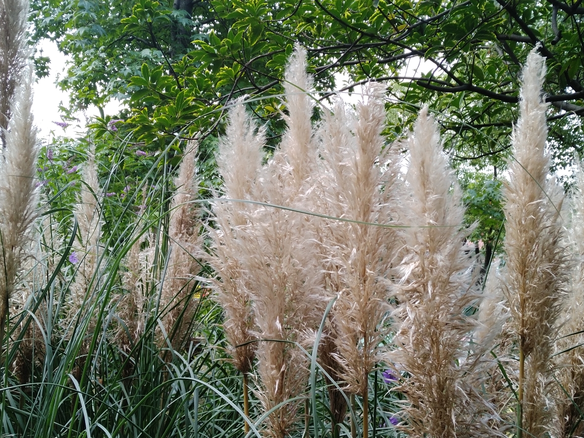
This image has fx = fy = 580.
the pampas grass plume located at (181, 253) vs the grass stem located at (246, 403) nearer:
the grass stem
the grass stem located at (246, 403) width, estimated:
0.01 m
the pampas grass plume located at (181, 253) long side:
0.54 m
direct distance the grass stem located at (246, 403)–the pampas grass plume located at (181, 253):
0.44 m
